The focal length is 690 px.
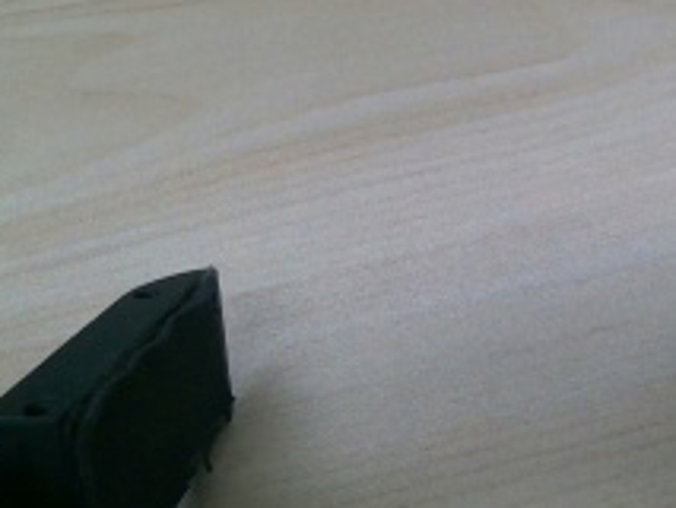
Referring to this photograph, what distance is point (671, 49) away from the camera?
0.420ft

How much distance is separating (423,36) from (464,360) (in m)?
0.069

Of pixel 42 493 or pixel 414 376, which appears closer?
pixel 42 493

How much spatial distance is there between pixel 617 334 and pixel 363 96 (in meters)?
0.065

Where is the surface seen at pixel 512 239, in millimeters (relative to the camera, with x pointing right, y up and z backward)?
(29, 2, -113)

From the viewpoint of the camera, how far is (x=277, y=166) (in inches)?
5.02

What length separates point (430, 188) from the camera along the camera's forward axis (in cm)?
12.0

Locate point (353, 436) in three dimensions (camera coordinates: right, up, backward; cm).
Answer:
(0.3, -2.7, -10.2)

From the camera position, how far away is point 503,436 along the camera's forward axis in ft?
0.321

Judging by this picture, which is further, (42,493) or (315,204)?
(315,204)

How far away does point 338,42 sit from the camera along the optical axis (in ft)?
0.461

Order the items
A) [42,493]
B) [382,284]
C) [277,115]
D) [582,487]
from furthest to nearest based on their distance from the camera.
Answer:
[277,115]
[382,284]
[582,487]
[42,493]

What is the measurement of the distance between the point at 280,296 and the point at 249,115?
39mm

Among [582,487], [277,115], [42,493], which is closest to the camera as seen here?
[42,493]

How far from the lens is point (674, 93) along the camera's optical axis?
0.123m

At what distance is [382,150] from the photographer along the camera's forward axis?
126 millimetres

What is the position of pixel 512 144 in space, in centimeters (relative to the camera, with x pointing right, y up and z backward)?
(3.2, 2.0, -12.2)

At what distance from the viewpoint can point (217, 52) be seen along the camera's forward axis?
0.144 meters

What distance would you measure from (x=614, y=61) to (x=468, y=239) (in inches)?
1.95

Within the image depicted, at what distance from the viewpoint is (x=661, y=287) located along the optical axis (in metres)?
0.105

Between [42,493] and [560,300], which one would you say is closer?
[42,493]

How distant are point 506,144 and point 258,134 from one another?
0.046 m

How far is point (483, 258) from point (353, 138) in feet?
0.113
